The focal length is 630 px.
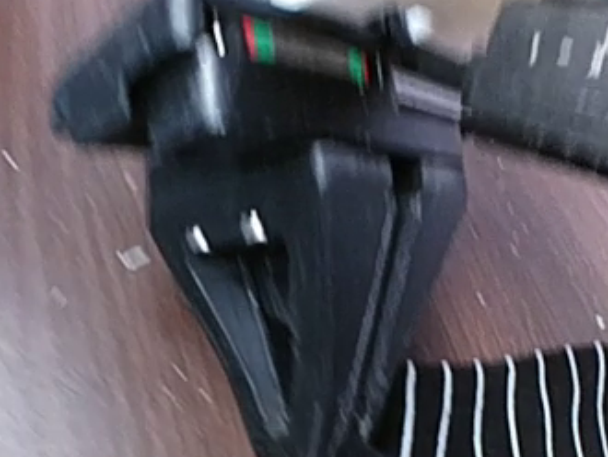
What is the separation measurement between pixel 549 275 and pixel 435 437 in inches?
3.16

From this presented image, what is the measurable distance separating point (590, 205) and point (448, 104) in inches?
4.88

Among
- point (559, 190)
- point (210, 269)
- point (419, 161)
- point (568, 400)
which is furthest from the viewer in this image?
point (559, 190)

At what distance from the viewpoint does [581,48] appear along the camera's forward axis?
77mm

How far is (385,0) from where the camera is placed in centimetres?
10.9

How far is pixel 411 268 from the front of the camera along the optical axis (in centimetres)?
13.1

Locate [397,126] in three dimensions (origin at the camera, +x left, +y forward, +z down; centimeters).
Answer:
(-1.9, 12.4, -2.1)

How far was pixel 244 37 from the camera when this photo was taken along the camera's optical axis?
0.330 ft

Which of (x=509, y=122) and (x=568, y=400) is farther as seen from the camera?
(x=568, y=400)

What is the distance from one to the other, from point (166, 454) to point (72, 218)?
8.5 centimetres

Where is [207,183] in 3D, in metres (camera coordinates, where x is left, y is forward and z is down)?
(0.021, 0.137, -0.010)

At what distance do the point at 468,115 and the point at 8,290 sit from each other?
0.142 metres

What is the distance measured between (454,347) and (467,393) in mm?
18

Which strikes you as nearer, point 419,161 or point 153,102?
point 153,102

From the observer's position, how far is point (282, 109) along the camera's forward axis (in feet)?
0.342

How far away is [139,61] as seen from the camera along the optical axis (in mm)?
105

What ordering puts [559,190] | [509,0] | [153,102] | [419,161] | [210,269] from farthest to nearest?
[559,190] → [210,269] → [419,161] → [153,102] → [509,0]

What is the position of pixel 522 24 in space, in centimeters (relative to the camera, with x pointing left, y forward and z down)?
(-3.1, 8.3, -2.9)

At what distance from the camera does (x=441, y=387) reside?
167mm

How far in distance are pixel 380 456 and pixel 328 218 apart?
0.199ft

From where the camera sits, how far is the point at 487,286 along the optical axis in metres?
0.199

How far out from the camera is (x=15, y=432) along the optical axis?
146 millimetres

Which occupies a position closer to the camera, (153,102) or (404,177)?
(153,102)
